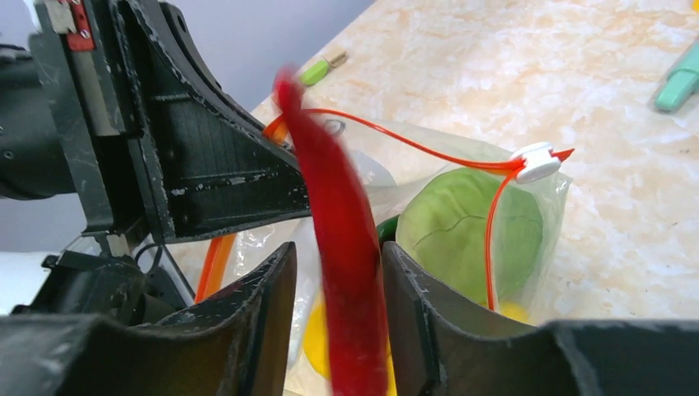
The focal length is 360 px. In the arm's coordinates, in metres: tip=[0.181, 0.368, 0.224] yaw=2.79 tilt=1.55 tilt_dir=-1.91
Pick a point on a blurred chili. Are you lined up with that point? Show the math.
Blurred chili: at (330, 190)
Spot straight below the gripper: (428, 369)
Offset right in the image ~ 0.008 m, after correcting for the viewing angle (in raw pixels, the point is left of the landing spot)
Offset up in the image ~ 0.005 m
Image right, in the arm's axes = (cos(yaw), sin(yaw)) = (cos(2.79), sin(2.79)) = (-0.939, 0.344)
Image up, in the arm's axes = (-sin(yaw), cos(yaw)) = (-0.344, -0.939)
Move = offset right * image right + offset up * image up = 0.008 * (-0.939, 0.344) + 0.005 * (-0.344, -0.939) = (-0.009, -0.002) m
Target = tip + move = (0.181, 0.368) + (-0.009, -0.002) = (0.172, 0.366) m
Length of the move = sqrt((-0.009)**2 + (-0.002)**2) = 0.009 m
Lined up (within 0.02 m)? 0.009 < 0.02, so yes
